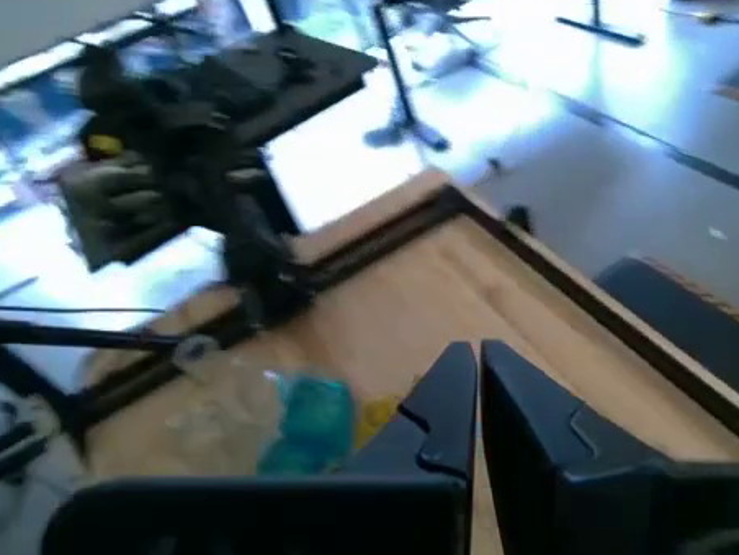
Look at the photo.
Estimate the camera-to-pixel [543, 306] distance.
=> It's roughly 30.0 inches from the lens.
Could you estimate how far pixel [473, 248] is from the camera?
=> Pixel [473, 248] sits about 35.3 inches away.
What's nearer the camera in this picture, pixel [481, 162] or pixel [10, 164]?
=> Pixel [481, 162] is nearer the lens.
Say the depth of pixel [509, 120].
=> Its depth is about 108.5 inches.
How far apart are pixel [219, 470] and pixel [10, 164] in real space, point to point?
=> That's roughly 127.3 inches.
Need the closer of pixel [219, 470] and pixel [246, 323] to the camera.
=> Pixel [219, 470], it seems.
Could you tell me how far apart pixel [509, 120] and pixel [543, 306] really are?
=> Estimated: 87.9 inches.
